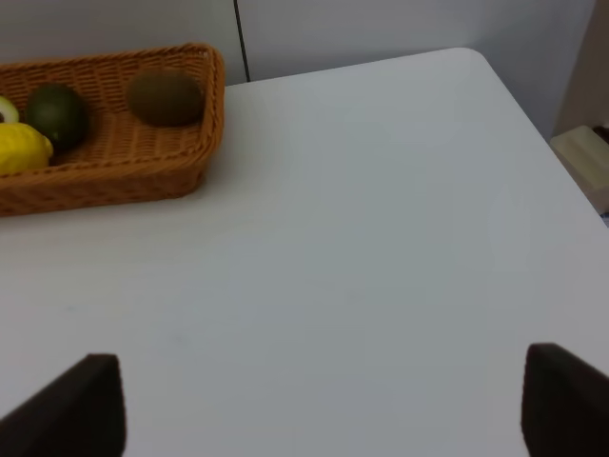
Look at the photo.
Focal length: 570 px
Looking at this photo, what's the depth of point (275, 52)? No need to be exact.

71 cm.

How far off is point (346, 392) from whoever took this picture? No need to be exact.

40 cm.

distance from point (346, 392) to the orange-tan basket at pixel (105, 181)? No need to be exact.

27 cm.

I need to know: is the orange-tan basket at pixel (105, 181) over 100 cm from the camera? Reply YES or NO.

NO.

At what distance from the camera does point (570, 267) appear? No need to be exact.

47 cm.

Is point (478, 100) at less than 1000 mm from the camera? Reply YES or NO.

YES.

